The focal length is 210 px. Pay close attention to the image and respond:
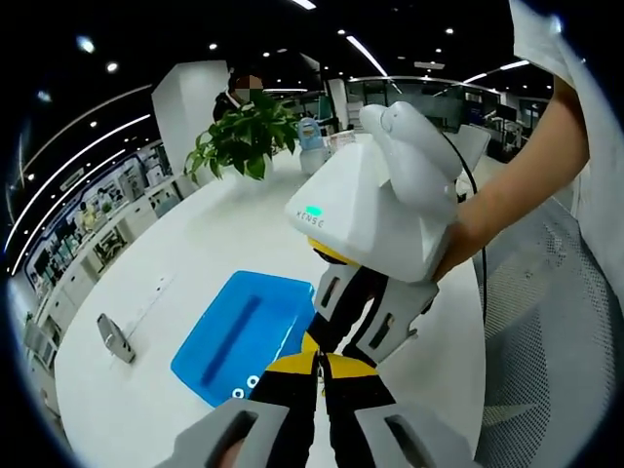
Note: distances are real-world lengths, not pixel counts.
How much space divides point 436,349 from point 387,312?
0.134 metres

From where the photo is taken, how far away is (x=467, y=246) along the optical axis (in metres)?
0.116

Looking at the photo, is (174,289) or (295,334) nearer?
(295,334)

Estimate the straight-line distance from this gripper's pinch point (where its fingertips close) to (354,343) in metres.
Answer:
0.031

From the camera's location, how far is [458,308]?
0.730 ft

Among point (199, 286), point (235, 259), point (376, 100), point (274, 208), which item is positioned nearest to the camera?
point (199, 286)

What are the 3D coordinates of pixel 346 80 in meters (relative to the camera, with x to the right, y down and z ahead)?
(0.623, -4.511, 4.009)

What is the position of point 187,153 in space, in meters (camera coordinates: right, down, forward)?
(-1.921, -1.393, 2.215)

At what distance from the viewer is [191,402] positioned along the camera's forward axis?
17.0cm

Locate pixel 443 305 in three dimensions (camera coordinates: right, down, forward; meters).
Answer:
(0.159, 0.071, 0.232)

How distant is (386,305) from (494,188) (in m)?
0.125

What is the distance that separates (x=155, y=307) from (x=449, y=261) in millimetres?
487

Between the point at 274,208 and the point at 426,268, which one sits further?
the point at 274,208

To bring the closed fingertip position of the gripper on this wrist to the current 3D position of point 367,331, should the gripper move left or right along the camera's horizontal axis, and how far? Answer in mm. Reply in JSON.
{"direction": "right", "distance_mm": 27}

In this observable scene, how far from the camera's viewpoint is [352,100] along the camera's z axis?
172.89 inches

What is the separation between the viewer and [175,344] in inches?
9.56

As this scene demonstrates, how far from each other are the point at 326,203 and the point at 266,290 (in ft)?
0.710

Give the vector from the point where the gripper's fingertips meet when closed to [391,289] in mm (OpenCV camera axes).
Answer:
(39, -35, 6)

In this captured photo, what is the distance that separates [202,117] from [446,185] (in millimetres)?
3138

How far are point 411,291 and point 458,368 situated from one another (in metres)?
0.154

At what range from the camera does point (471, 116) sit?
11.530ft

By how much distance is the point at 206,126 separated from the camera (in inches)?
82.55

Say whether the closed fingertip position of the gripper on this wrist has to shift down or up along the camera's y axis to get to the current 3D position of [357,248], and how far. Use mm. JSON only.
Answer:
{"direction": "up", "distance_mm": 60}

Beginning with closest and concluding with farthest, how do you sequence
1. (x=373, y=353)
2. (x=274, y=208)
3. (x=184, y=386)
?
(x=373, y=353) < (x=184, y=386) < (x=274, y=208)

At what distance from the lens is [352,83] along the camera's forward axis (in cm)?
404.5

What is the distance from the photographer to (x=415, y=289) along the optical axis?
4.36 inches

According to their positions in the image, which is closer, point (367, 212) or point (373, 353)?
point (367, 212)
